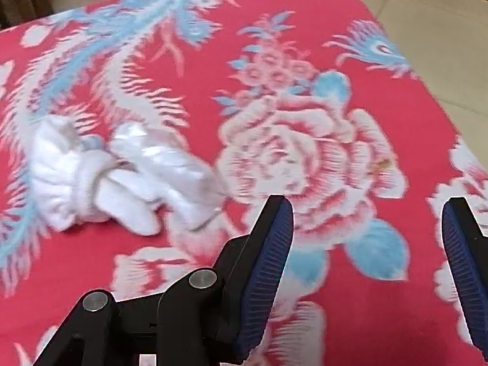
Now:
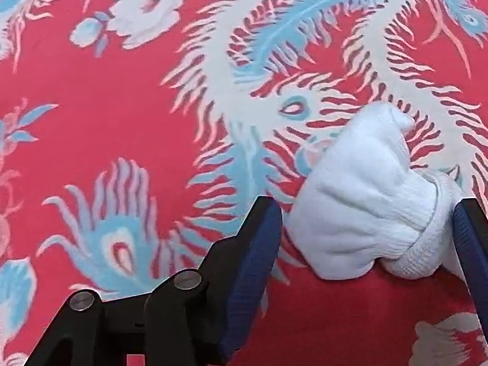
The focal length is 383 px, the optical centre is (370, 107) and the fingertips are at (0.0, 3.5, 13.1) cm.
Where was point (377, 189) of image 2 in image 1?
[48, 167]
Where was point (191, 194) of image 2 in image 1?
[6, 196]
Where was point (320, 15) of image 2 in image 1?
[83, 63]
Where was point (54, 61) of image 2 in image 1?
out of view
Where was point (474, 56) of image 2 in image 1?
[190, 59]
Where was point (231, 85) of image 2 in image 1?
[28, 126]
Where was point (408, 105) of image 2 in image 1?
[127, 111]
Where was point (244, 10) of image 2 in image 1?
[39, 74]
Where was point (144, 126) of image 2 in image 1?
out of view
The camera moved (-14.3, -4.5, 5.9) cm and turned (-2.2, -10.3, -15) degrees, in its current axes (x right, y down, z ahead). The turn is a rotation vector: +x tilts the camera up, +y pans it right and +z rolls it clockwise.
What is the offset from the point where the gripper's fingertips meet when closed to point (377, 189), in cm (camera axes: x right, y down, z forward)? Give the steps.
Match in image 1: (48, 167)
Lens distortion: too large to triangulate
Depth by eye ≈ 12.5 cm
Right of the camera = (x - centre x) · depth / focal length = (377 - 370) · 12.5 / 383 = 0.2 cm
Down from the camera = (y - centre y) · depth / focal length = (189 - 107) · 12.5 / 383 = 2.7 cm
Offset = (right, down, depth) - fingertips = (0.2, 2.7, 12.5) - (0.0, 3.5, 13.1) = (0.2, -0.8, -0.6) cm
Between the fingers? yes
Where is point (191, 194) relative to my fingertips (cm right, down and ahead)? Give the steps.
Match in image 1: (6, 196)
Lens distortion: too large to triangulate
Depth by eye ≈ 14.8 cm
Right of the camera ≈ -7.7 cm
Down from the camera ≈ 3.7 cm
Offset = (right, down, depth) - fingertips = (-7.7, 3.7, 14.8) - (0.0, 3.5, 13.1) = (-7.7, 0.2, 1.7) cm
Between the fingers? no
